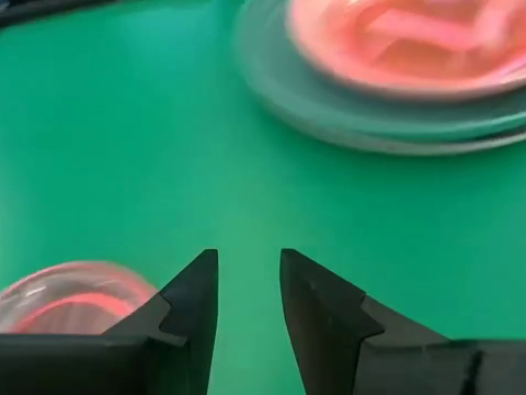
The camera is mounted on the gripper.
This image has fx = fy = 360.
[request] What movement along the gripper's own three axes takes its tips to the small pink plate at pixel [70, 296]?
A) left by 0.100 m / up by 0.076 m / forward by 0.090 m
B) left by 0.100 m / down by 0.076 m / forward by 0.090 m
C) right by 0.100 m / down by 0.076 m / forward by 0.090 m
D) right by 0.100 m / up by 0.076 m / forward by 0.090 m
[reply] B
